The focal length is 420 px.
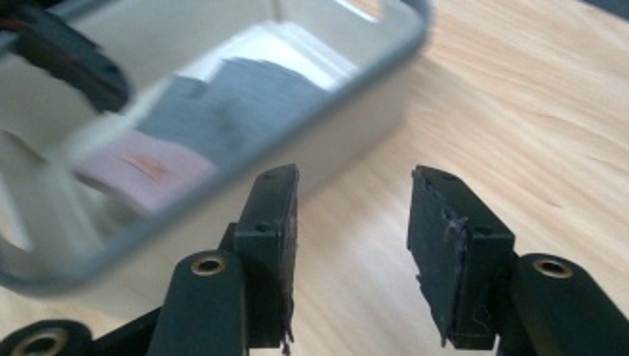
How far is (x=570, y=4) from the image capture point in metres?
0.362

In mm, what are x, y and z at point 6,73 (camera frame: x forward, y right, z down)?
(275, -206, -70)

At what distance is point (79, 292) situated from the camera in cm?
18.2

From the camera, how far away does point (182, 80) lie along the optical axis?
31.6cm

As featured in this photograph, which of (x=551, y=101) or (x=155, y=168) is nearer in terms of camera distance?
(x=155, y=168)

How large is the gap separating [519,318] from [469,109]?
267 millimetres

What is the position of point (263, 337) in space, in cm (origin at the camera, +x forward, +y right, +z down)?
(7.8, -1.0, 3.1)

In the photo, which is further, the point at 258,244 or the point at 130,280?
the point at 130,280

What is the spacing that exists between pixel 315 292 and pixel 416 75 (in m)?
0.192

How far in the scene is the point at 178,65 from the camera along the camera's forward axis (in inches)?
13.92

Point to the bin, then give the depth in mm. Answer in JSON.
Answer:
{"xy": [359, 77], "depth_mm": 215}

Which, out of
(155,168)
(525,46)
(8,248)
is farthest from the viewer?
(525,46)

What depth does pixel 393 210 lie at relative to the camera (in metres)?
0.269

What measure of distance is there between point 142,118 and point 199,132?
45mm

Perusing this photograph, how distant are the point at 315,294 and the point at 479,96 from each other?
0.638ft

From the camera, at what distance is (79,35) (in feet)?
0.451

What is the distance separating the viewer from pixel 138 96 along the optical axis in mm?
345

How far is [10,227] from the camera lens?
11.05 inches
